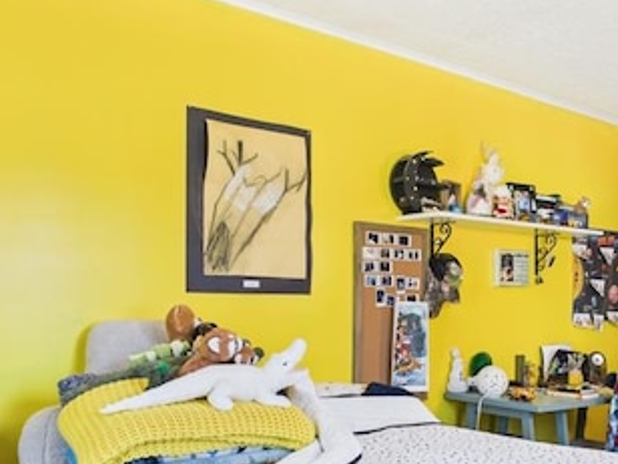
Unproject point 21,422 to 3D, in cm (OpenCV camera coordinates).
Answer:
(-90, 61, 227)

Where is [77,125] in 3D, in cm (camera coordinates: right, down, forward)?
(-76, -35, 244)

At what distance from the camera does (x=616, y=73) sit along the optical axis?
343cm

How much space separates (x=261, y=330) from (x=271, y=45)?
116cm

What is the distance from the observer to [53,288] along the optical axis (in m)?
2.34

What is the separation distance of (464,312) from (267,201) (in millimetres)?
1248

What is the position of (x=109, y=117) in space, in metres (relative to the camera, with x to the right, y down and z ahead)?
(-0.67, -0.39, 2.50)

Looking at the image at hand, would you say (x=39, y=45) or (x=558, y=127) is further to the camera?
(x=558, y=127)

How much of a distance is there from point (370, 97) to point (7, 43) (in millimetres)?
1487

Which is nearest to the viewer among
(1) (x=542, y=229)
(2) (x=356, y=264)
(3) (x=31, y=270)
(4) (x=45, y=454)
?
(4) (x=45, y=454)

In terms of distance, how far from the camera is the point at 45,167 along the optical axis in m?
2.37

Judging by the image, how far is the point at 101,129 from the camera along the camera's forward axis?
2481mm

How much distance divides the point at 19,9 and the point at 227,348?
1310mm

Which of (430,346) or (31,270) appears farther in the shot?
(430,346)

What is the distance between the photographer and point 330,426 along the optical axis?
6.07ft

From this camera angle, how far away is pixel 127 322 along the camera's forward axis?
2367mm

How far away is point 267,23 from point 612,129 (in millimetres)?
2569

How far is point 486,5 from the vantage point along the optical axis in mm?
2739

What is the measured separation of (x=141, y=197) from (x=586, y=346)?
111 inches

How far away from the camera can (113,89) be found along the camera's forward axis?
2512 mm

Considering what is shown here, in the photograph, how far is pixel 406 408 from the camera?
244 cm

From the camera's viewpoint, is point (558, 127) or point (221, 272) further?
point (558, 127)

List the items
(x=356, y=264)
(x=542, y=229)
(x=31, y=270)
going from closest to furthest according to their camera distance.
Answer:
1. (x=31, y=270)
2. (x=356, y=264)
3. (x=542, y=229)
